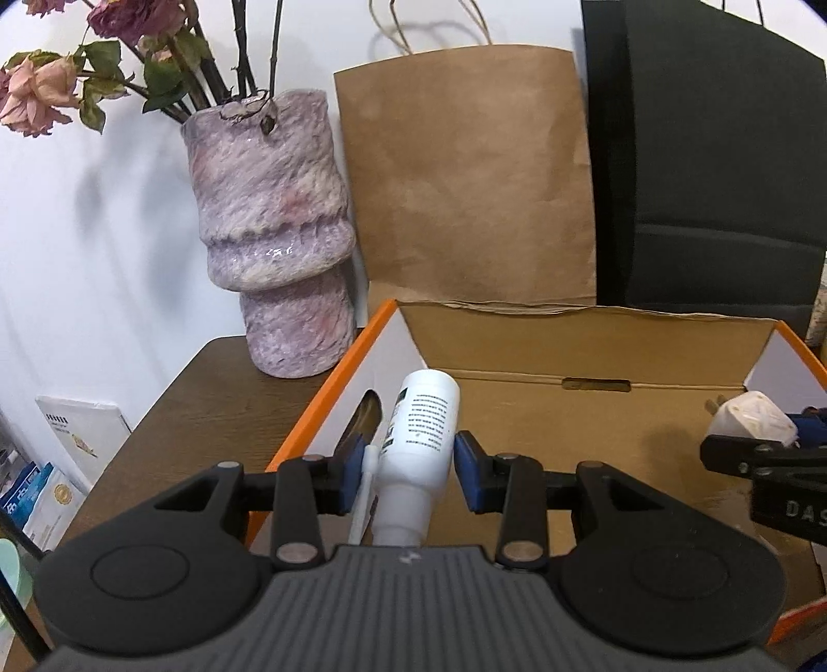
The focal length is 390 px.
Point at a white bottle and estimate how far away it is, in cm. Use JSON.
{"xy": [417, 448], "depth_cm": 13.0}
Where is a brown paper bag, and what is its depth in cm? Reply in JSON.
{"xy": [466, 148], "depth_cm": 27.1}
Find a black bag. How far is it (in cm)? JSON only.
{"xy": [713, 234], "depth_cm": 22.5}
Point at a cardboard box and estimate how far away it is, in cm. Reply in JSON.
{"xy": [615, 386], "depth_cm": 27.6}
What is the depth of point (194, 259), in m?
0.413
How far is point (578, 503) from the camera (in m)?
0.085
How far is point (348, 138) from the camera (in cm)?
29.4
